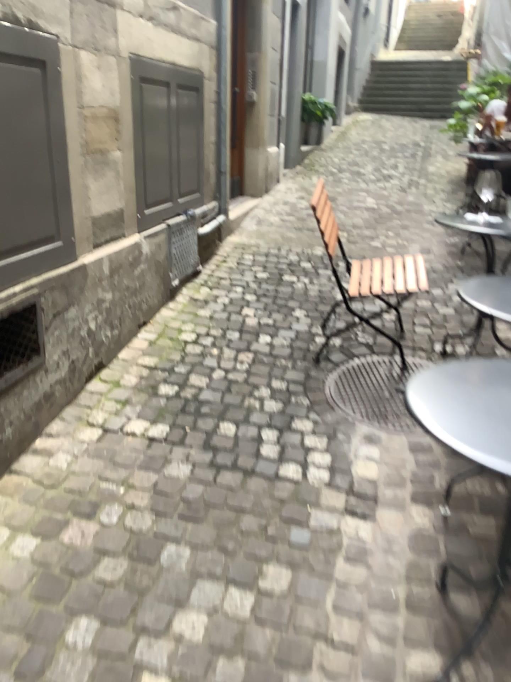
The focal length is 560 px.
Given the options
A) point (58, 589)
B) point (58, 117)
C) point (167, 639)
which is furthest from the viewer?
point (58, 117)

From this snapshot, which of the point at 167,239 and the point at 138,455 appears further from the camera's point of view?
the point at 167,239

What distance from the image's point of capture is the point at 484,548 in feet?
5.97

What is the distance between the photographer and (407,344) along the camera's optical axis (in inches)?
129

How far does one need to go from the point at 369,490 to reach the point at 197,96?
2.74 metres

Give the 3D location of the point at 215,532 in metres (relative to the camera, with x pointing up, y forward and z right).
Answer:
(-0.67, 1.88, -0.13)

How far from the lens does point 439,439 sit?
43.7 inches

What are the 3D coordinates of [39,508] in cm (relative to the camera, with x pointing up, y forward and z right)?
(-60, 192, -74)

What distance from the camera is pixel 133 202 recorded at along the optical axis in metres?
2.87

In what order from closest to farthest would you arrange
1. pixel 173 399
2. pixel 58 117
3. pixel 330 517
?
pixel 330 517 < pixel 58 117 < pixel 173 399

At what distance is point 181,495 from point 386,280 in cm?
154

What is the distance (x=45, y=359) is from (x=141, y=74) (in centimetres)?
153

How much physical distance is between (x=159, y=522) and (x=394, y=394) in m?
1.35

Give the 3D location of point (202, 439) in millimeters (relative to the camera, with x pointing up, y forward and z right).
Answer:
(-444, 2338, -219)

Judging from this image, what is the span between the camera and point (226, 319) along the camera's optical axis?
3346mm

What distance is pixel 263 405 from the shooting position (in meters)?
2.60

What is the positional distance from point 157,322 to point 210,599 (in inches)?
73.0

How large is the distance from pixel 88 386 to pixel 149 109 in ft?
4.83

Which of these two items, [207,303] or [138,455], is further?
[207,303]

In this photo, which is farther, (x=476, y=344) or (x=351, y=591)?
(x=476, y=344)

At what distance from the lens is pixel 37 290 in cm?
213

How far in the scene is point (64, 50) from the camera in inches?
83.1

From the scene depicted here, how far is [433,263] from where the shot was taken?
4375 mm
